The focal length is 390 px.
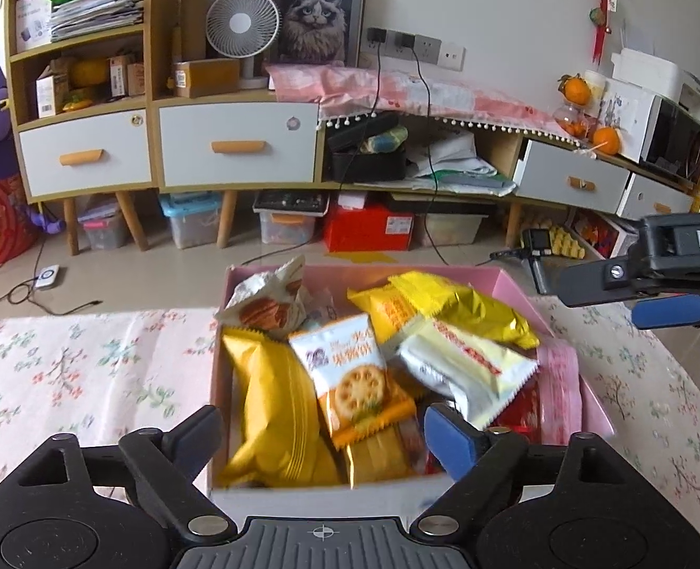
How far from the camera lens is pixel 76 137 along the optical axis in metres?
0.72

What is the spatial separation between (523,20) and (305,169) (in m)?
0.92

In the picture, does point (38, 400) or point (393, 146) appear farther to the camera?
point (393, 146)

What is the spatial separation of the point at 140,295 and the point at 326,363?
77.5cm

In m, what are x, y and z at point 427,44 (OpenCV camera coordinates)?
(0.244, -0.734, 1.023)

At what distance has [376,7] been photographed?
92.8 cm

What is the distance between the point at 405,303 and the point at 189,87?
740 millimetres

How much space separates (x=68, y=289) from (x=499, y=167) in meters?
1.22

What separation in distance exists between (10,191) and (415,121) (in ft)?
3.86

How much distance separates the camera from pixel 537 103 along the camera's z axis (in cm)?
115.7

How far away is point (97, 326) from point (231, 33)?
81.4cm

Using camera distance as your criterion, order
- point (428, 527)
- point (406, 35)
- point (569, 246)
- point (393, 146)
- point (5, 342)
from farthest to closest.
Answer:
point (569, 246) > point (406, 35) > point (393, 146) > point (5, 342) > point (428, 527)

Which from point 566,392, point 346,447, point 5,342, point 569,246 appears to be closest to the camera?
point 346,447

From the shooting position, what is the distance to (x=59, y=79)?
67.3 centimetres

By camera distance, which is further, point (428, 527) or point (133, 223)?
point (133, 223)

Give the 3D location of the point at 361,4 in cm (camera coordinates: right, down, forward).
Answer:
(4.6, -78.1, 89.1)

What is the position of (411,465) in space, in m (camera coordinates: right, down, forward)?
(0.035, 0.098, 0.198)

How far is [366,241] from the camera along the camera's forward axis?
1.06 meters

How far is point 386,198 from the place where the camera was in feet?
3.37

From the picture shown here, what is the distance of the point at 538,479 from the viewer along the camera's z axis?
0.08 metres

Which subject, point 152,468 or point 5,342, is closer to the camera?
point 152,468

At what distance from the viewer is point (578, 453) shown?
0.08 meters

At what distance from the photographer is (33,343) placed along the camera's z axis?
261 mm
